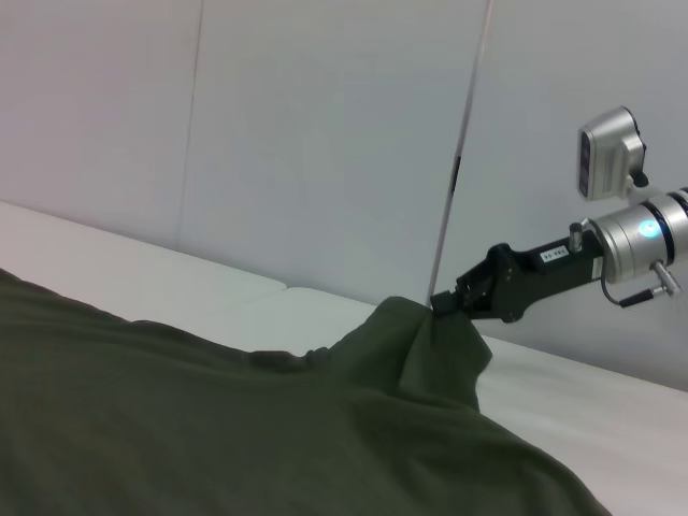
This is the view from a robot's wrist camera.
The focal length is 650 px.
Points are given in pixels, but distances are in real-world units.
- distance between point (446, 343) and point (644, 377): 30.5 cm.
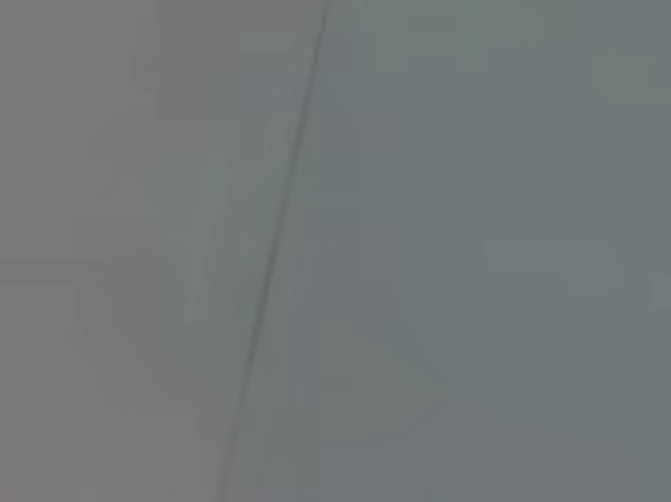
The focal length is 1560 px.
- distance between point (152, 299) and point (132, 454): 10.5 cm.
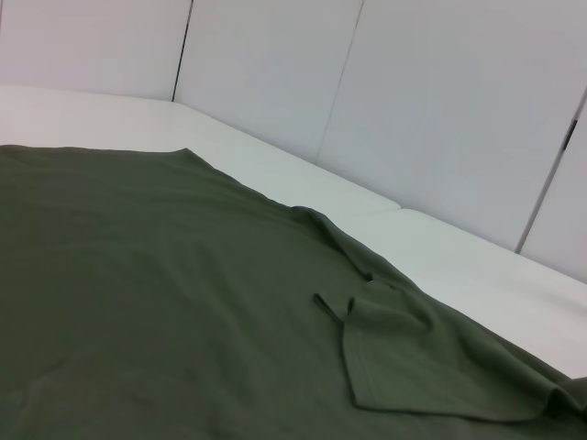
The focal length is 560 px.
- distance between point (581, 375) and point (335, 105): 63.8 cm.
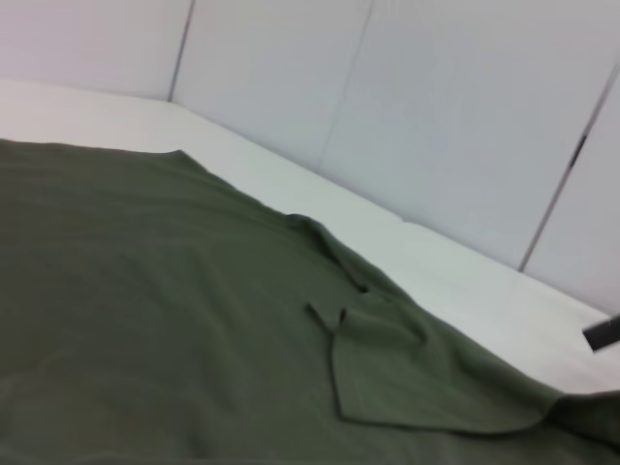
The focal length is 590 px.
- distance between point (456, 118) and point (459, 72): 6.8 cm.
